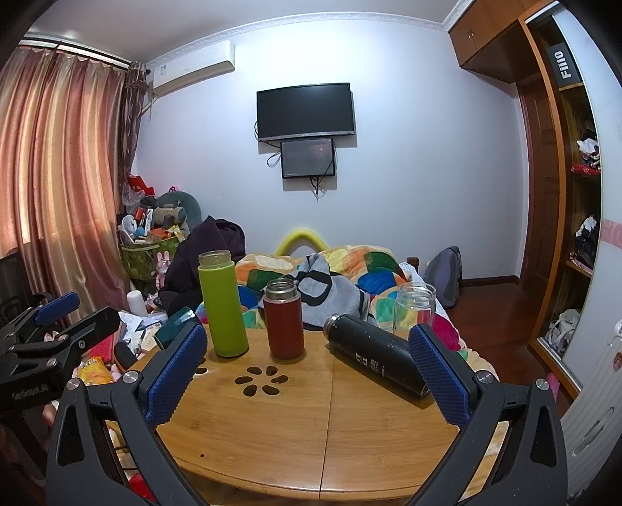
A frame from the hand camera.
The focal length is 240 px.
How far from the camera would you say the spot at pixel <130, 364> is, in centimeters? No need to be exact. 55
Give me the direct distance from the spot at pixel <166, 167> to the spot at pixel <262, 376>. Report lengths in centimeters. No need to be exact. 222
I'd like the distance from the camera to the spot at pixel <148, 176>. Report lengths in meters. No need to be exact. 1.90
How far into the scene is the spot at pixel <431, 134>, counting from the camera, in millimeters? 1546
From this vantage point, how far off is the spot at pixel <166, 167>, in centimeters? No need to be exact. 187
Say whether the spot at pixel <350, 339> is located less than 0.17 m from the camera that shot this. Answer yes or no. No.
